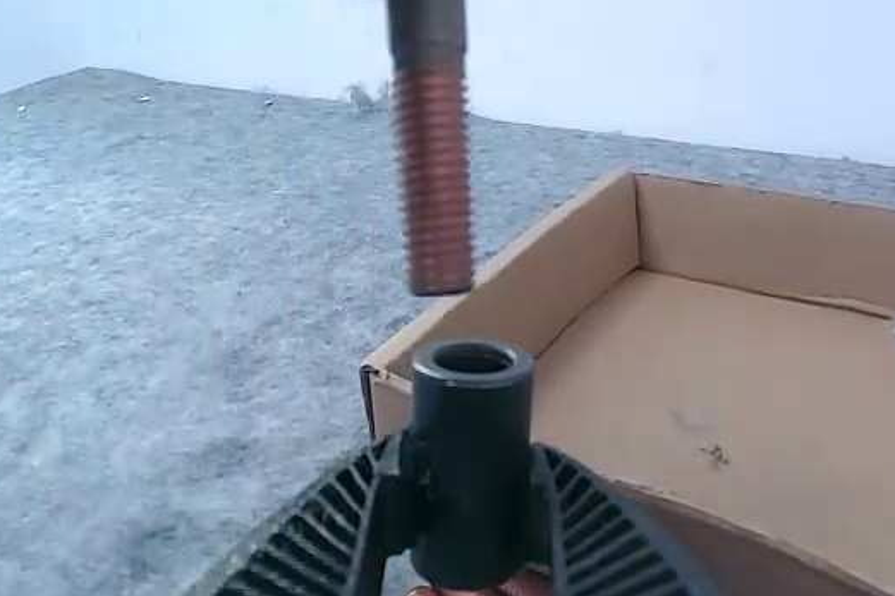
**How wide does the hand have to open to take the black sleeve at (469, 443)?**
1.9 centimetres

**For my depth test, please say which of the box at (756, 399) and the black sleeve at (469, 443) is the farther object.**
the box

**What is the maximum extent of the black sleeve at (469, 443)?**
3.8 centimetres

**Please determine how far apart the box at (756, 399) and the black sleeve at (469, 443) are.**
14.0 centimetres

